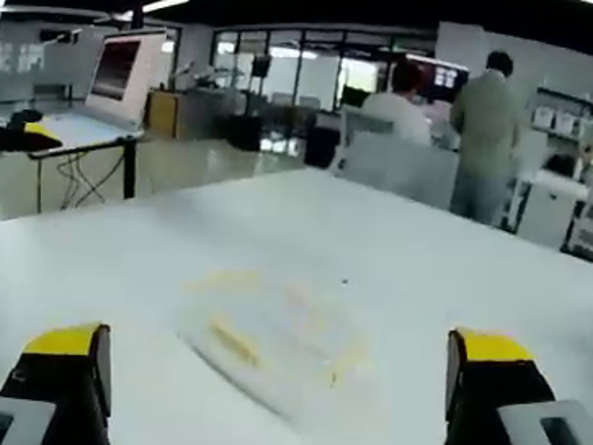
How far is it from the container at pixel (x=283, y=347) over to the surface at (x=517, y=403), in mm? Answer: 362 millimetres
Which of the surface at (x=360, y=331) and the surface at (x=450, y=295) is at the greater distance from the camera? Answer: the surface at (x=450, y=295)
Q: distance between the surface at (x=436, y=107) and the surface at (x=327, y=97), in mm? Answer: 2588 millimetres
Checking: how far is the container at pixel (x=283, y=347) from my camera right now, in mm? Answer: 401 millimetres
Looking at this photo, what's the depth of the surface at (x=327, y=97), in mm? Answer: 5410 millimetres
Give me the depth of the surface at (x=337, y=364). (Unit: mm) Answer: 388 millimetres
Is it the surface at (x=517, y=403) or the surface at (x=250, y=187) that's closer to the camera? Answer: the surface at (x=517, y=403)
